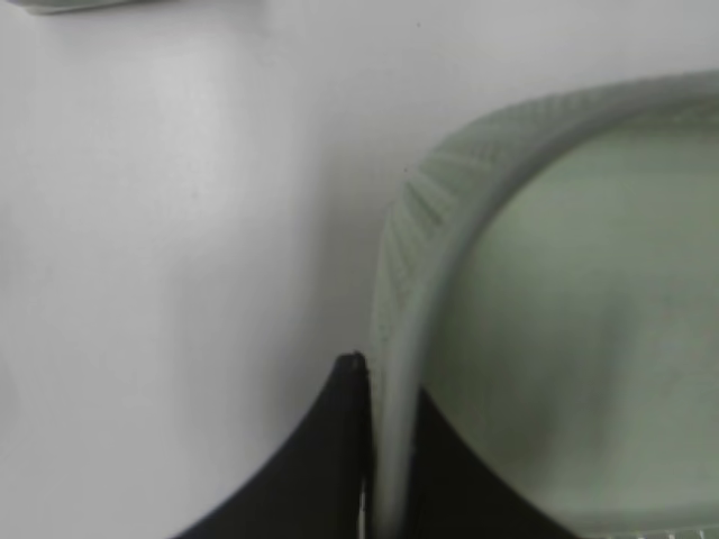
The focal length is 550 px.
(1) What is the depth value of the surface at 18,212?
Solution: Approximately 18.9 centimetres.
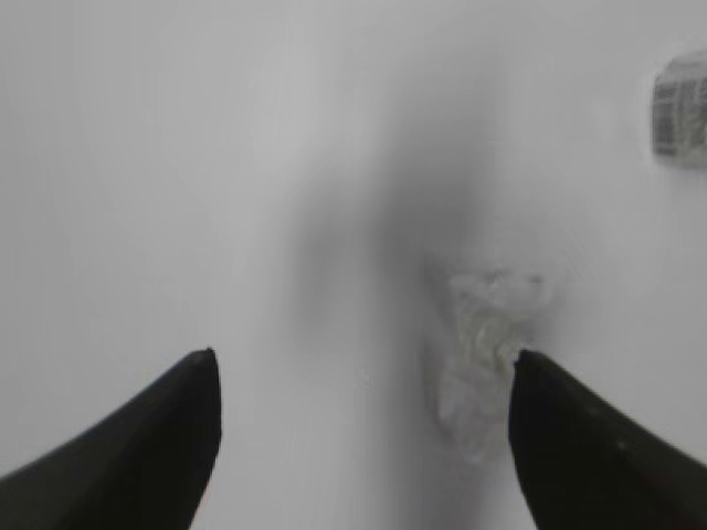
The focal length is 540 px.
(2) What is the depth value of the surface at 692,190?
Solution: Approximately 25.1 centimetres.
